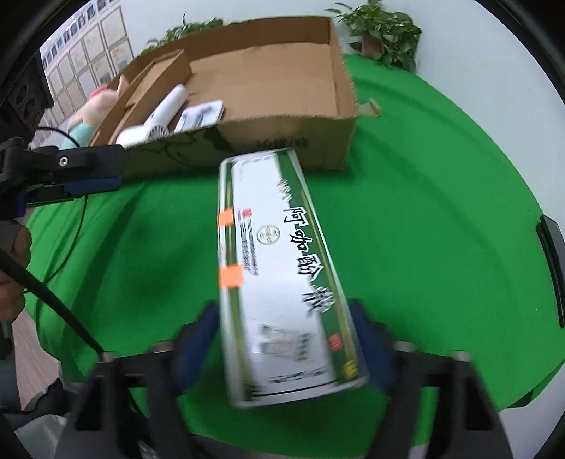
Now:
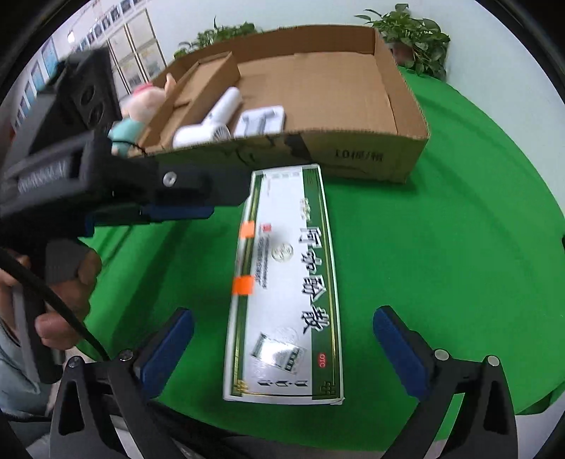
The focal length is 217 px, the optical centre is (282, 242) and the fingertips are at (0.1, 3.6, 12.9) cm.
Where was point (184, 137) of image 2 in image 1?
[124, 138]
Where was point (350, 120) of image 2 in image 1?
[288, 109]
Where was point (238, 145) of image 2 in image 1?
[165, 143]
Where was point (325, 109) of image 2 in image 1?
[266, 101]
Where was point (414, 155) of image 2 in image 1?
[344, 138]
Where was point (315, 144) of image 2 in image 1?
[233, 136]
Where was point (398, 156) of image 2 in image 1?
[324, 141]
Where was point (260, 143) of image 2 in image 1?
[181, 140]
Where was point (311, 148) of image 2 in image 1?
[231, 140]
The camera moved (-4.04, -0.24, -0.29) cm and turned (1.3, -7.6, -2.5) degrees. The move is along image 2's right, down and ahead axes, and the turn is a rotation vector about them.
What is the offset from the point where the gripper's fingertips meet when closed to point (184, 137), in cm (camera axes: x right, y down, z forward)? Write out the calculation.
In image 1: (124, 138)
Lens distortion: too large to triangulate
Depth: about 24.1 cm
Right of the camera: about -12.8 cm
Down from the camera: about -13.8 cm
Offset = (right, down, depth) - fingertips = (-12.8, -13.8, 24.1) - (0.1, 3.6, 12.9) = (-12.9, -17.4, 11.2) cm
Would closing now pinch that exact spot? no
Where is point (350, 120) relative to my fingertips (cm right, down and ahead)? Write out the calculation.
In image 1: (288, 109)
Lens distortion: too large to triangulate
Depth: about 23.8 cm
Right of the camera: about 8.8 cm
Down from the camera: about -15.7 cm
Offset = (right, down, depth) - fingertips = (8.8, -15.7, 23.8) - (0.1, 3.6, 12.9) = (8.7, -19.3, 10.9) cm
Would closing now pinch that exact spot? no
